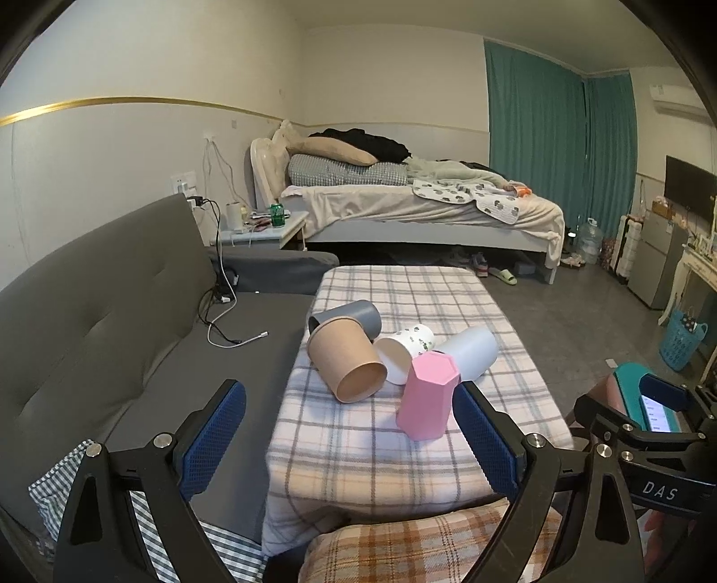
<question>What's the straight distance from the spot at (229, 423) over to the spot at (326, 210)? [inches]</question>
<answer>66.7 inches.</answer>
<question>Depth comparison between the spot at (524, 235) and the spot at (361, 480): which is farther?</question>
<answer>The spot at (524, 235).</answer>
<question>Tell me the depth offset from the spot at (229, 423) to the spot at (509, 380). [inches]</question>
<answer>10.7 inches.</answer>
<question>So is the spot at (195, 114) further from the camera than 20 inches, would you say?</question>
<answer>Yep.</answer>
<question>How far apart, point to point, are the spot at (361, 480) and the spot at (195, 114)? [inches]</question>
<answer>58.7 inches.</answer>
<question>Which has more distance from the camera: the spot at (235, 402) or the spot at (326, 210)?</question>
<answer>The spot at (326, 210).</answer>
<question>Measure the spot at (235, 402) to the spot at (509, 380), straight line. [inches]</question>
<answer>15.7 inches.</answer>
